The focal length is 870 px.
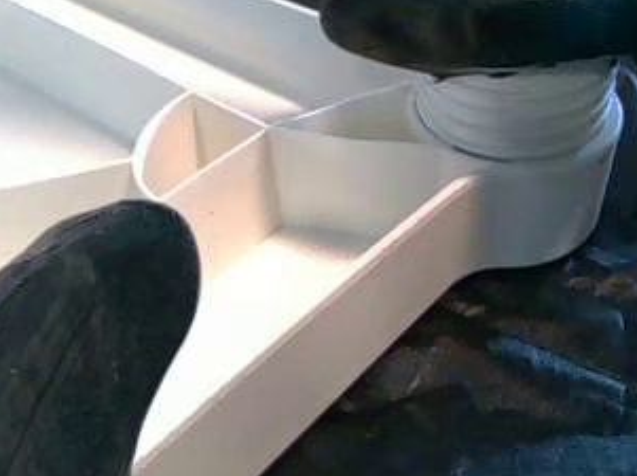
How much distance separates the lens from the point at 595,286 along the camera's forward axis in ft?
0.685

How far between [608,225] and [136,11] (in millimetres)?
186

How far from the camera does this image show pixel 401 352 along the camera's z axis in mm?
201

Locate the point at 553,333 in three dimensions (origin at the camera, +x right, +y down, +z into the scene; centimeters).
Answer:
(5.5, 2.2, 20.0)

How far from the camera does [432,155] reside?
206 mm

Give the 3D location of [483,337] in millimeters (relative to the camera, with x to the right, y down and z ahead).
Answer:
(39, 23, 202)

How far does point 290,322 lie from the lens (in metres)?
0.167

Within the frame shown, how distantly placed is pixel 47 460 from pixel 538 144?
0.152 metres

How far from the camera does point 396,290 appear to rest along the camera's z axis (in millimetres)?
191

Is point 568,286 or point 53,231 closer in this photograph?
point 53,231

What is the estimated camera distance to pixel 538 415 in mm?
185

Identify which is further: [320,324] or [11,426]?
[320,324]

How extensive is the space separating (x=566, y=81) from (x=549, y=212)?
0.036 meters

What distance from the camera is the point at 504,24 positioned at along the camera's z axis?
166 mm

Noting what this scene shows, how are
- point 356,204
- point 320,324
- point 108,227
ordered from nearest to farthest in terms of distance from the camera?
point 108,227, point 320,324, point 356,204

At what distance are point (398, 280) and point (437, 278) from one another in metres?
0.017

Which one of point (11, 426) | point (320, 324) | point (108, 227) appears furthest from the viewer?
point (320, 324)

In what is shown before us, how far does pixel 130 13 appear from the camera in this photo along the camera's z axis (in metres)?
0.316

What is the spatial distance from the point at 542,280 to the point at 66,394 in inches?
6.31

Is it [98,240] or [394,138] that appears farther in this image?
[394,138]

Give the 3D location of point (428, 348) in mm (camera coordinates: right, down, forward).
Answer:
(26, 25, 201)

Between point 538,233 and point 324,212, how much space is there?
5.4 centimetres

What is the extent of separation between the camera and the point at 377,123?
221 millimetres
